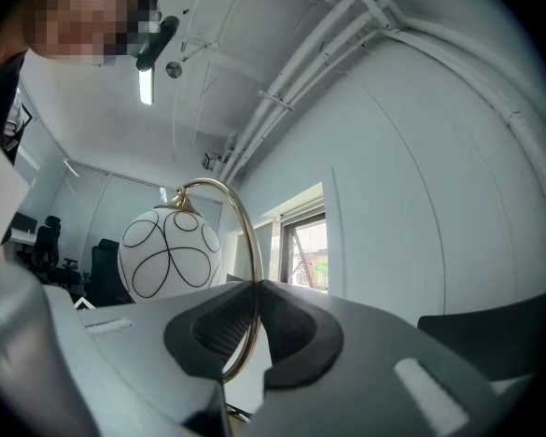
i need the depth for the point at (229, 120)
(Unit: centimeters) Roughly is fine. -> 220 cm
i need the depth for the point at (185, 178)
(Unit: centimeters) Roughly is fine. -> 232 cm
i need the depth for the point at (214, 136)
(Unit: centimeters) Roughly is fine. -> 254 cm
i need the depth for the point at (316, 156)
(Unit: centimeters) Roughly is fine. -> 105 cm
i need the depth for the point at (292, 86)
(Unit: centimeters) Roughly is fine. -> 104 cm
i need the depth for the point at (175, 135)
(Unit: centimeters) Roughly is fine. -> 223 cm
